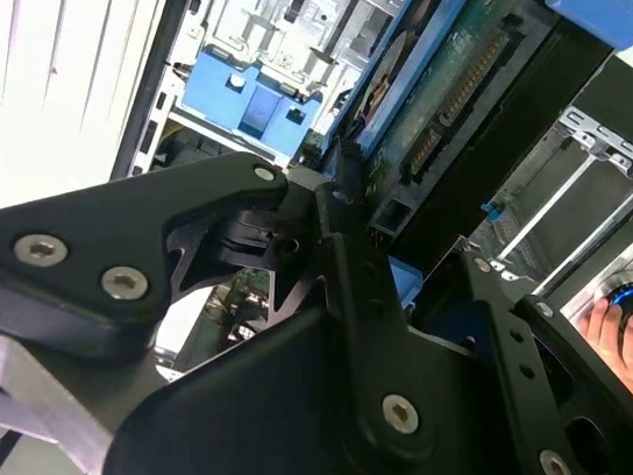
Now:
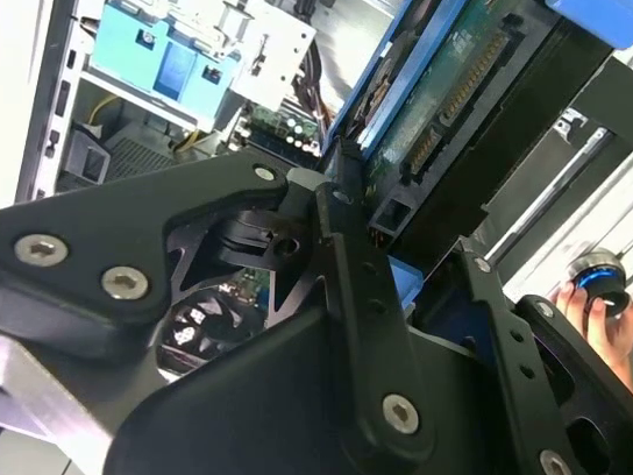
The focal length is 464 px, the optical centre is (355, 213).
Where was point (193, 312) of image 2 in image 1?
[243, 330]
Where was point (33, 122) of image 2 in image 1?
[119, 159]
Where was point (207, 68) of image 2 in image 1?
[291, 109]
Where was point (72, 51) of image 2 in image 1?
[163, 94]
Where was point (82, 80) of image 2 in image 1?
[168, 120]
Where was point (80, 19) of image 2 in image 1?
[173, 64]
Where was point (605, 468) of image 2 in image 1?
on the gripper
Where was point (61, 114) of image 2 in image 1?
[145, 151]
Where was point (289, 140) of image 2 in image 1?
hidden
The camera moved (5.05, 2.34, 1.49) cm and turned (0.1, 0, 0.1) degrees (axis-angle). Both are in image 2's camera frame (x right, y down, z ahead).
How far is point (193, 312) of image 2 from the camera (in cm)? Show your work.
In image 1: (243, 330)
Lens distortion: small
Without the rotation = (243, 330) rotated by (-0.1, 0, -0.1) degrees = (243, 331)
Parallax in x = 243 − 193 = 50 px
Pixels from centre = 243 − 355 = -112 px
Depth = (focal length × move right − pixels from centre × move ahead) ÷ parallax = (464 × 5.05 − (-112) × 1.49) ÷ 50 = (2343.2 − (-166.88)) ÷ 50 = 2510.08 ÷ 50 = 50.2 cm
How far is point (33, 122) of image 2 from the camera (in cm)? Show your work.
In image 1: (119, 159)
Lens distortion: small
Without the rotation = (119, 159) rotated by (-0.1, 0, -0.1) degrees = (119, 160)
Parallax in x = 119 − 33 = 86 px
Pixels from centre = 119 − 355 = -236 px
Depth = (focal length × move right − pixels from centre × move ahead) ÷ parallax = (464 × 5.05 − (-236) × 1.49) ÷ 86 = (2343.2 − (-351.64)) ÷ 86 = 2694.84 ÷ 86 = 31.3 cm
